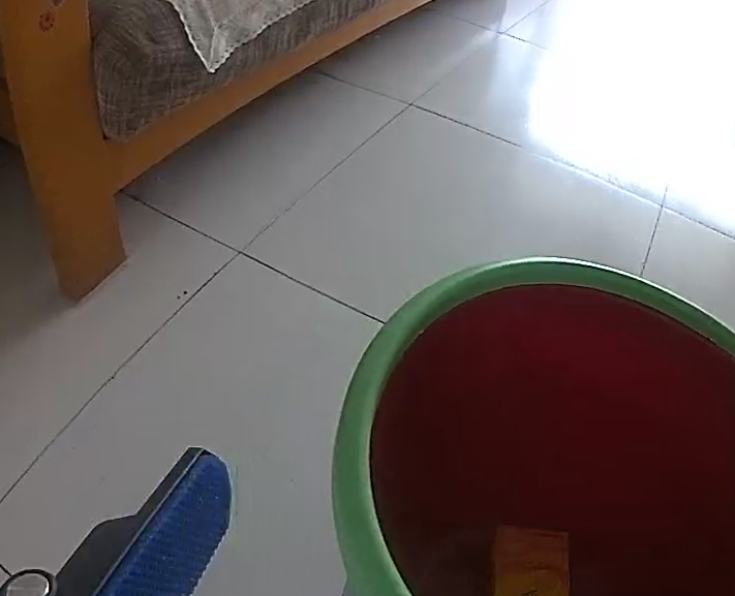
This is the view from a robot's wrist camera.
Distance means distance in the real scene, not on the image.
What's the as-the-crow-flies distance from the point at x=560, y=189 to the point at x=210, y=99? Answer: 68.6 centimetres
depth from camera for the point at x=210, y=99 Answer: 96.7 centimetres
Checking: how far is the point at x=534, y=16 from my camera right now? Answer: 190.1 centimetres
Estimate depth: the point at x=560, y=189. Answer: 119.8 centimetres
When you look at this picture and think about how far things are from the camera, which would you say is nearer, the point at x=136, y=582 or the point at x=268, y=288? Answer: the point at x=136, y=582
